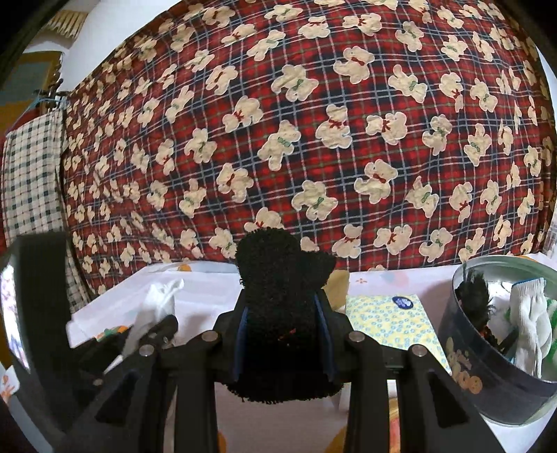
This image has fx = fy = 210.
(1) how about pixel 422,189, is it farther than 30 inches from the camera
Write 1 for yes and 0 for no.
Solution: 0
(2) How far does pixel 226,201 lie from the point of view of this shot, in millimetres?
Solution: Its depth is about 390 millimetres.
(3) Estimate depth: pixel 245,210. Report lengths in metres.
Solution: I'd say 0.392 metres.
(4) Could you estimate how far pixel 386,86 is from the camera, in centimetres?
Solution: The camera is 25.5 centimetres from pixel 386,86.
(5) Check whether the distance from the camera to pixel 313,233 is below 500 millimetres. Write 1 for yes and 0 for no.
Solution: 1
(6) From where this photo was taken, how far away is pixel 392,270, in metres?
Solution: Close to 0.379 metres.
